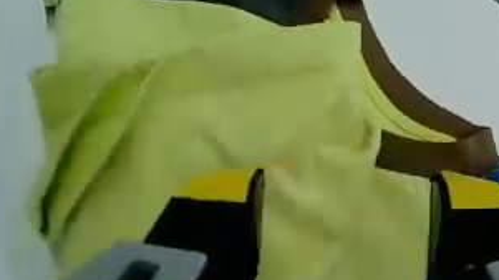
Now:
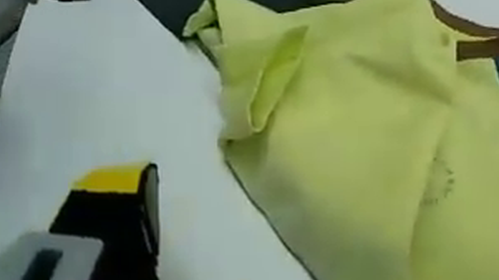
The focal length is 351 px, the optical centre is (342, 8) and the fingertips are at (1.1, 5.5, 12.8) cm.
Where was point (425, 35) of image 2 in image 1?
[331, 128]
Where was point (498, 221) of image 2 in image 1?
out of view
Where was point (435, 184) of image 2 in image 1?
out of view
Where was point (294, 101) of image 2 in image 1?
[119, 178]
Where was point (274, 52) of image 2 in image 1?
[96, 99]
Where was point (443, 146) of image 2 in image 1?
out of view
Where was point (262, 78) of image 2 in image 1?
[73, 138]
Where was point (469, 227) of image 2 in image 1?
out of view
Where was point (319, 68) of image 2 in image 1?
[159, 139]
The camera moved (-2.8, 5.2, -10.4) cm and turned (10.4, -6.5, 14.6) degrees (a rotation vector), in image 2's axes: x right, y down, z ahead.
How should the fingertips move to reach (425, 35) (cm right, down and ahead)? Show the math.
Match in image 1: (331, 128)
Lens distortion: small
With the camera's turn undone = (331, 128) rotated by (-10.4, 6.5, -14.6) degrees = (413, 199)
Shift in y = 199 − 35 = 164 px
Pixels from centre = 199 − 8 = 191 px
Depth = (focal length × move down − pixels from centre × move ahead) / shift = (351 × 5.2 − 191 × (-10.4)) / 164 = (1825.2 − (-1986.4)) / 164 = 3811.6 / 164 = 23.2 cm
Right of the camera = (x − centre x) × depth / focal length = (425 − 342) × 23.2 / 351 = 5.5 cm
Down from the camera = (y − centre y) × depth / focal length = (35 − 8) × 23.2 / 351 = 1.8 cm
From the fingertips = (right, down, depth) − fingertips = (5.5, 1.8, 23.2) − (1.1, 5.5, 12.8) = (4.4, -3.7, 10.4) cm
Between the fingers? no
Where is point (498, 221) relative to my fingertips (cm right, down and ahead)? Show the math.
Match in image 1: out of view, so can't triangulate
Depth ≈ 13.4 cm
Right of the camera ≈ 7.5 cm
Down from the camera ≈ 10.3 cm
From the fingertips = (right, down, depth) − fingertips = (7.5, 10.3, 13.4) − (1.1, 5.5, 12.8) = (6.4, 4.8, 0.6) cm
Between the fingers? no
